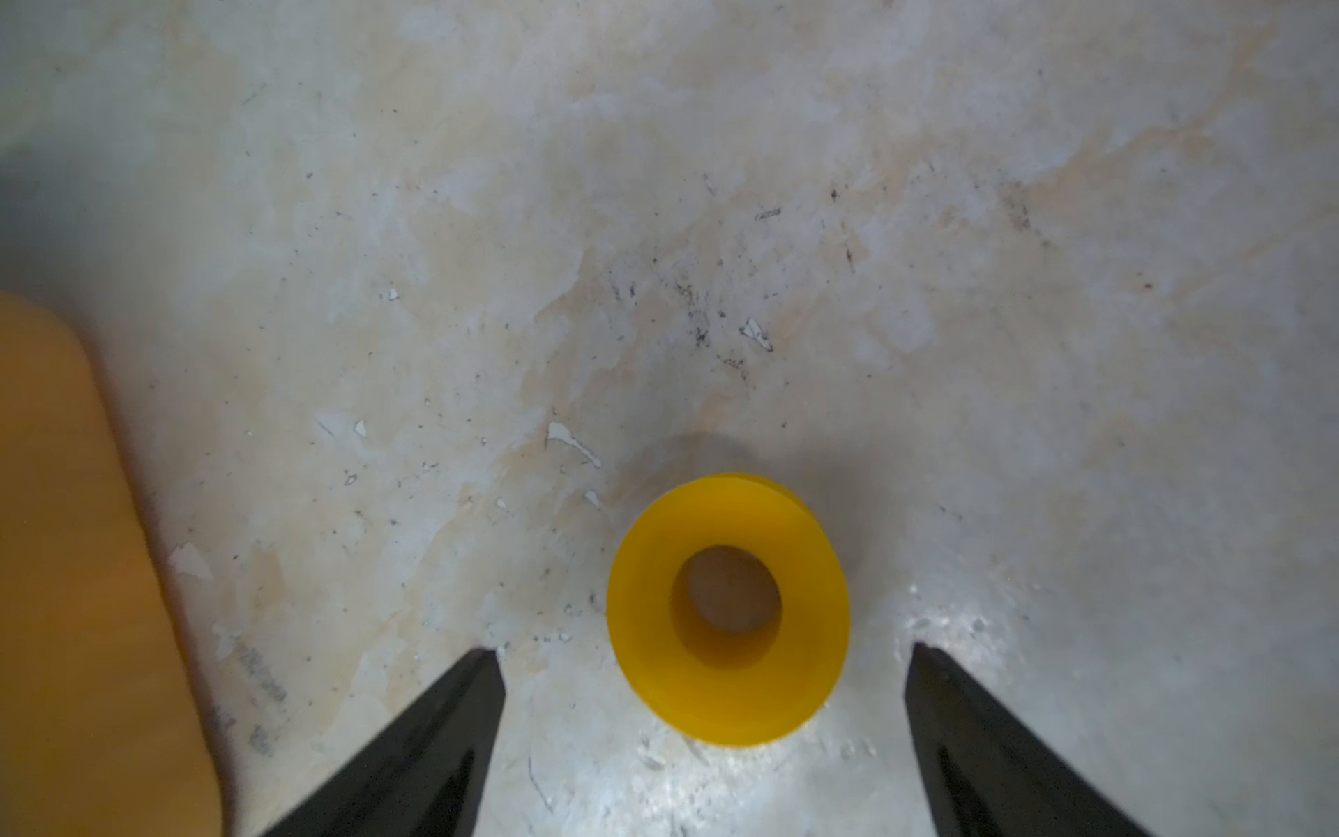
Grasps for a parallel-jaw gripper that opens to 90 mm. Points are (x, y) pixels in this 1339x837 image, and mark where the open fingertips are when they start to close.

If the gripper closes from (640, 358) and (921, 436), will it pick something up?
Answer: No

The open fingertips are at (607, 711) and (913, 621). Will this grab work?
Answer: Yes

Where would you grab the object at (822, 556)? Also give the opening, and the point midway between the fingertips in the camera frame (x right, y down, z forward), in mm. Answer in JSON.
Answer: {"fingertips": [[595, 543], [879, 635]], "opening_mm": 79, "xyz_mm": [12, 45, 129]}

